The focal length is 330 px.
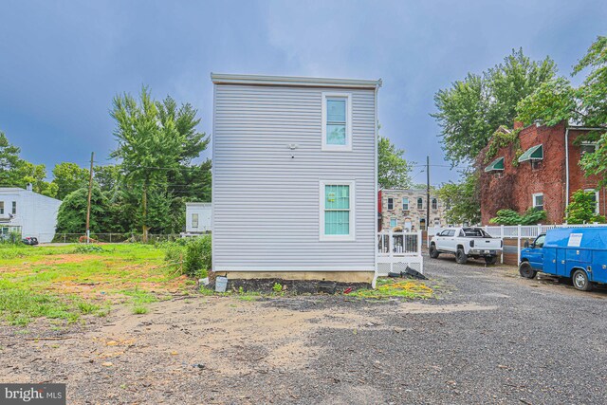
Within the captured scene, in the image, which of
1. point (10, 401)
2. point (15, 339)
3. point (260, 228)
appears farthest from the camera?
point (260, 228)

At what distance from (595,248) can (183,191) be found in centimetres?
4065

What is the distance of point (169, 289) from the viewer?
962 centimetres

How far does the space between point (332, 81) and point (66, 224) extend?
40.9 meters

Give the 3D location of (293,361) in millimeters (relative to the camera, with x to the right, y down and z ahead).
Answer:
(-131, 2100, 4352)

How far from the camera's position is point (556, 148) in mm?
18156

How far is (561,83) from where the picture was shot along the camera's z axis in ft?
50.5

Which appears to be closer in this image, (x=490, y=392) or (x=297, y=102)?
(x=490, y=392)

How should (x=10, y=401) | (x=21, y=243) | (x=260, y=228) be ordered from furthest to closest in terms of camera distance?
1. (x=21, y=243)
2. (x=260, y=228)
3. (x=10, y=401)

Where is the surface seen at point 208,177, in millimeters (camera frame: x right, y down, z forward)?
(-12552, -3247, 43469)

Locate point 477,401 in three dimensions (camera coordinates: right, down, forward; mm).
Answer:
(1747, 2000, 3314)

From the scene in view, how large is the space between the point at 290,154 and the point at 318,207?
175 centimetres

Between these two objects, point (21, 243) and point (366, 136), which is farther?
point (21, 243)

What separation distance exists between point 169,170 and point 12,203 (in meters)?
17.5

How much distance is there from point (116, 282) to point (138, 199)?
29205 millimetres

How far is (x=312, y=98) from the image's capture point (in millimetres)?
9805

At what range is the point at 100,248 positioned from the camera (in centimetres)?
2441

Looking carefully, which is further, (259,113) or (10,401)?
(259,113)

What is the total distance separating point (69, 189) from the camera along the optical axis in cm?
5784

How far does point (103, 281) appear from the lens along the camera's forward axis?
11172 mm

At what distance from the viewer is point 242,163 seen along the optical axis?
9562 millimetres

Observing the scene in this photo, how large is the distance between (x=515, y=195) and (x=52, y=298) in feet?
78.1

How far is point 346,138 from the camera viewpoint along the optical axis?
9789mm
